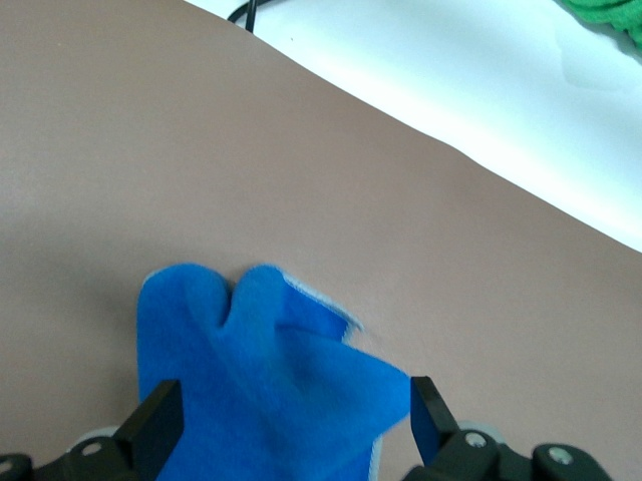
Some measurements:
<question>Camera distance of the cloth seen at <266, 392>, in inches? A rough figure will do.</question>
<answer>about 7 in</answer>
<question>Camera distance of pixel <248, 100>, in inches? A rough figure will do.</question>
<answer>about 11 in</answer>
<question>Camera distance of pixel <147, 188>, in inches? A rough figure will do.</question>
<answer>about 10 in</answer>
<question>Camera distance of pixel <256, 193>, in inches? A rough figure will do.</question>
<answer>about 11 in</answer>
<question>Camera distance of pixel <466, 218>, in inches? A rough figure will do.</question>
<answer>about 11 in</answer>
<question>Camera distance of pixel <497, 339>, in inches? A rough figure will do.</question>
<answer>about 11 in</answer>
